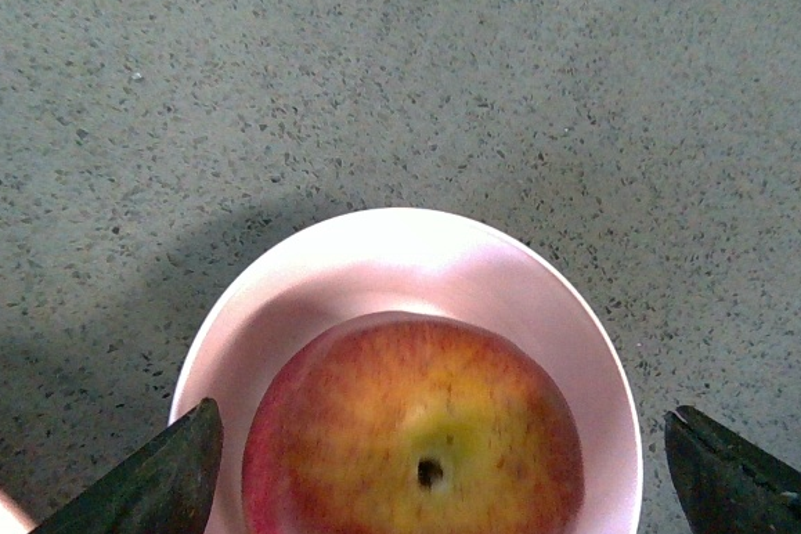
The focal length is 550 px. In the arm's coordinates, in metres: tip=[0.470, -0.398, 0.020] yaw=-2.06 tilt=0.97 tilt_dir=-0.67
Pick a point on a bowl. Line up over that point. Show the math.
Bowl: at (403, 237)
Where the gripper would land: (436, 423)
Offset right in the image: about 0.000 m
Offset up in the image: about 0.052 m
Image right, in the arm's axes = (cos(yaw), sin(yaw)) = (cos(-2.06), sin(-2.06)) = (-0.470, -0.883)
Image up, in the arm's axes = (-sin(yaw), cos(yaw)) = (0.883, -0.470)
Move = offset right * image right + offset up * image up = 0.000 * (-0.470, -0.883) + 0.052 * (0.883, -0.470) = (0.046, -0.024) m
Target = tip + move = (0.470, -0.398) + (0.046, -0.024) = (0.516, -0.422) m
Length of the move = sqrt(0.046^2 + (-0.024)^2) = 0.052 m
Already lined up (within 0.02 m)? 0.052 >= 0.02, so no
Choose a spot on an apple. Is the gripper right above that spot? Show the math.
Apple: at (417, 508)
Where the gripper would land: (436, 423)
Offset right in the image: about -0.003 m
Offset up in the image: about -0.015 m
Image right, in the arm's axes = (cos(yaw), sin(yaw)) = (cos(-2.06), sin(-2.06)) = (-0.470, -0.883)
Image up, in the arm's axes = (-sin(yaw), cos(yaw)) = (0.883, -0.470)
Move = offset right * image right + offset up * image up = -0.003 * (-0.470, -0.883) + (-0.015) * (0.883, -0.470) = (-0.012, 0.010) m
Target = tip + move = (0.470, -0.398) + (-0.012, 0.010) = (0.458, -0.388) m
Length of the move = sqrt((-0.012)^2 + 0.010^2) = 0.016 m
Lined up (within 0.02 m)? 0.016 < 0.02, so yes
